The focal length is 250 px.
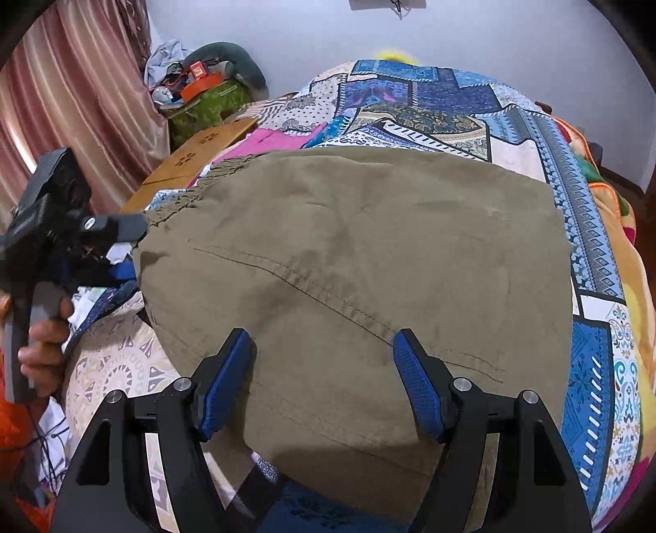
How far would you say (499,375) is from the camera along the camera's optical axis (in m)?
0.099

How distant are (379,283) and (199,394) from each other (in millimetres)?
108

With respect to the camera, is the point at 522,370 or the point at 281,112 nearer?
the point at 522,370

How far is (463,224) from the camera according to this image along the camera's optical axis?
0.165 m

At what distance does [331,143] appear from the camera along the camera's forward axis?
279 millimetres

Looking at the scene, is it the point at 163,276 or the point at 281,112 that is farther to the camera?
the point at 281,112

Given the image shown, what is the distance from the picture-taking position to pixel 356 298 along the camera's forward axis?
136 millimetres

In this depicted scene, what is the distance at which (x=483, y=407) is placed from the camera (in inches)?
2.27

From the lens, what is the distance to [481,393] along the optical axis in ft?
0.209

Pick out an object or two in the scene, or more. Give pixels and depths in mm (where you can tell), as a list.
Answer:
- pants [369, 245]: 159 mm
- pink curtain [82, 102]
- wooden board [197, 151]: 692 mm

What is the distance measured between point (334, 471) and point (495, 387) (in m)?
0.088

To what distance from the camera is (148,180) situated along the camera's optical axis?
685 millimetres

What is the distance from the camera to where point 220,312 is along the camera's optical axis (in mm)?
135

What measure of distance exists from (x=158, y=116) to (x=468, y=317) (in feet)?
6.498

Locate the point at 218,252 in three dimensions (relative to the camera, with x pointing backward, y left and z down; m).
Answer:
(-0.164, 0.070, -0.013)

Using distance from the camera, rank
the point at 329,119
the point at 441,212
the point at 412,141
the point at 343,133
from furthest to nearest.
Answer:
the point at 329,119, the point at 343,133, the point at 412,141, the point at 441,212

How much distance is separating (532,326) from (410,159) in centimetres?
18.4

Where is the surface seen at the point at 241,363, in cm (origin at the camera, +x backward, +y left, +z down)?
(-9.7, 3.3, 3.8)
